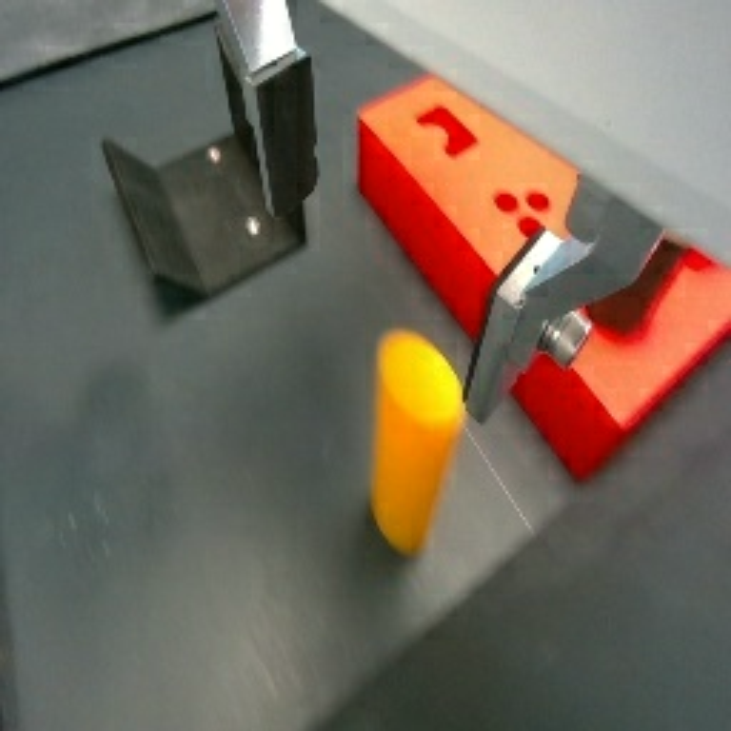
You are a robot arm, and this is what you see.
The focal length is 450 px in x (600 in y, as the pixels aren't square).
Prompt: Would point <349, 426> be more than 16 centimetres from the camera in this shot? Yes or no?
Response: yes

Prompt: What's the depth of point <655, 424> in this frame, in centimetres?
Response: 24.8 centimetres

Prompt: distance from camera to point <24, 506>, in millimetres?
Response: 241 millimetres

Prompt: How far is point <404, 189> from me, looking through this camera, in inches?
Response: 11.8 inches

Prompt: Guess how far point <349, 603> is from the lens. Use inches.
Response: 8.7 inches

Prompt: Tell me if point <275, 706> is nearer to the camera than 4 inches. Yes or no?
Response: no

